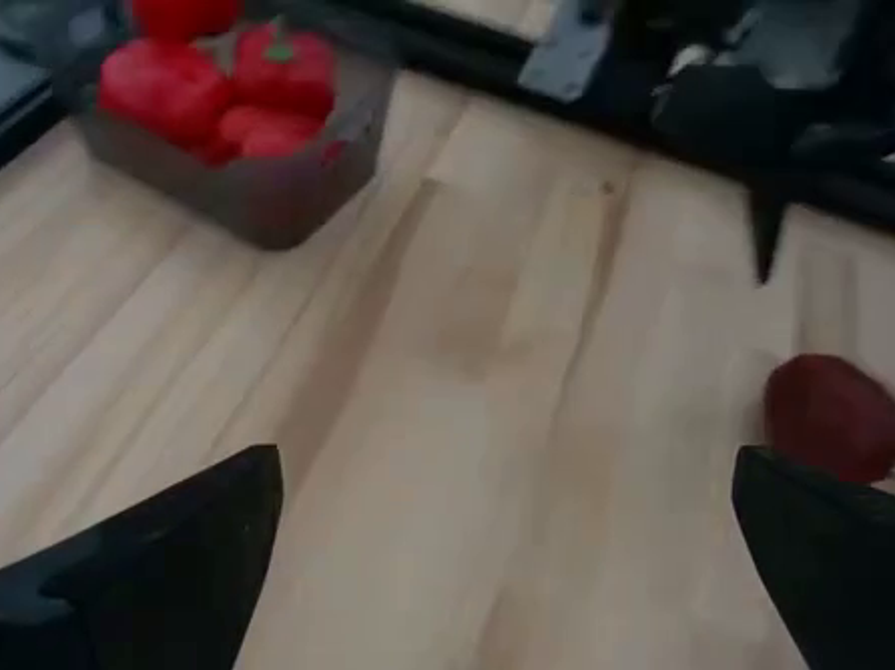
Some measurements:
To push the fruit seen at column 839, row 430 away from the red pepper seen at column 285, row 61, should I put my hand on the right or left side of the fruit seen at column 839, row 430, as seen from the camera? Left.
If the camera image is displayed rotated a half-turn, which side, left or right, would the fruit seen at column 839, row 430 be on relative to the red pepper seen at column 285, row 61? Left.
